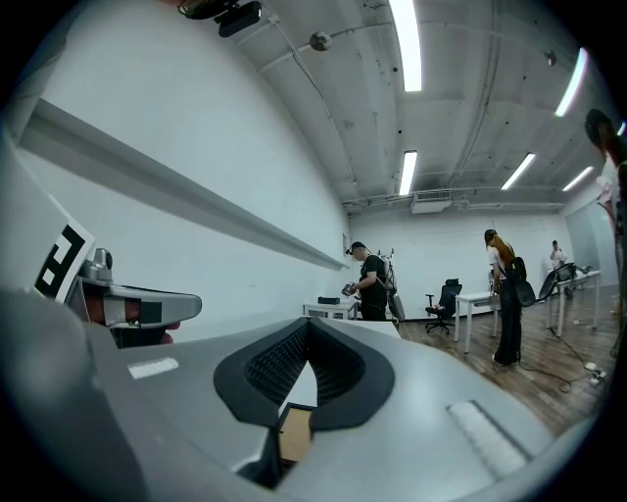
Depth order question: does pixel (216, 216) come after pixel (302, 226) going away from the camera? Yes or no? No
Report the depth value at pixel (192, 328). 0.58 m
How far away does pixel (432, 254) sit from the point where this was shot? 3.08 m
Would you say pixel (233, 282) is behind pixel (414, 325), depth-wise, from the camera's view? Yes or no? No
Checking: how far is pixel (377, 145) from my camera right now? 2.15 m
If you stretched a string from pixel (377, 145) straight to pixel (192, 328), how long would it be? 3.19 m
